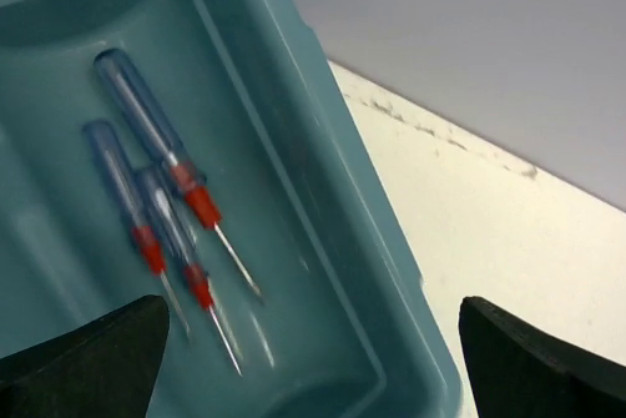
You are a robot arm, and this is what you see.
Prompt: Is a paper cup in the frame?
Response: no

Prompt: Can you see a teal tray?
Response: yes

